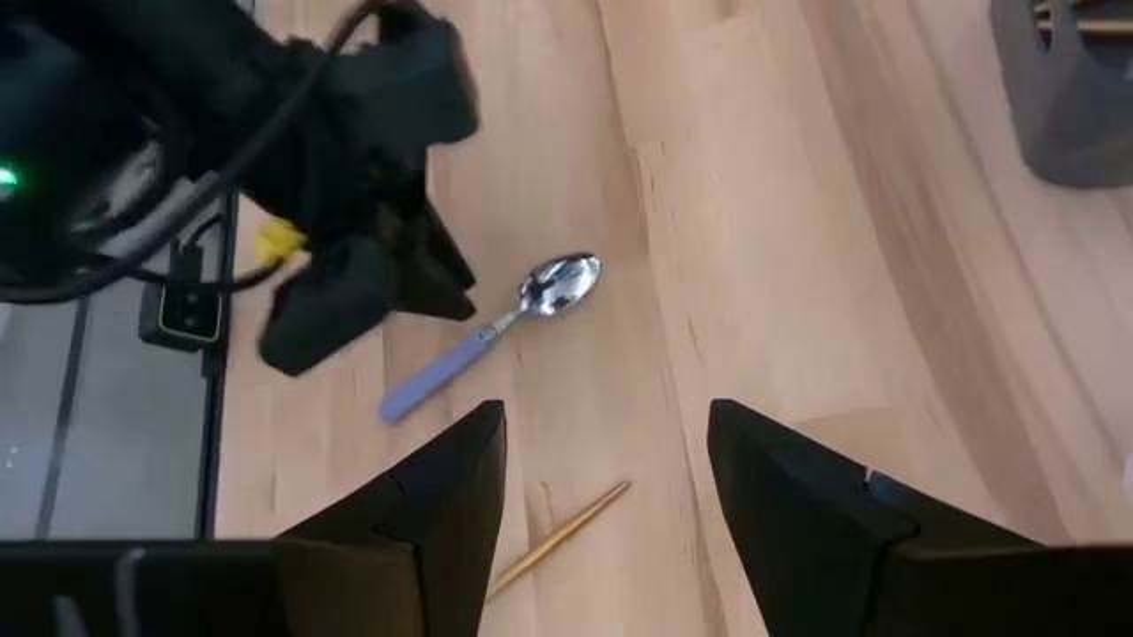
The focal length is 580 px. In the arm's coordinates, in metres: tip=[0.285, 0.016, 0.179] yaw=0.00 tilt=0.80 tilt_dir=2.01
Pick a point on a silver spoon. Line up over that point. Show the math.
Silver spoon: at (560, 282)
Where the gripper would land: (742, 488)
Offset right in the picture ~ -0.091 m
Offset up in the picture ~ 0.119 m
Picture right, in the arm's axes = (cos(yaw), sin(yaw)) = (cos(0.00), sin(0.00)) = (1.000, 0.000)
Picture up, in the arm's axes = (-sin(yaw), cos(yaw)) = (0.000, 1.000)
Move = offset right * picture right + offset up * picture up = -0.091 * (1.000, 0.000) + 0.119 * (0.000, 1.000) = (-0.091, 0.119) m
New position = tip + move = (0.285, 0.016) + (-0.091, 0.119) = (0.194, 0.135) m
Length of the move = sqrt((-0.091)**2 + 0.119**2) = 0.150 m
Lined up before moving (within 0.02 m)? 0.150 >= 0.02, so no
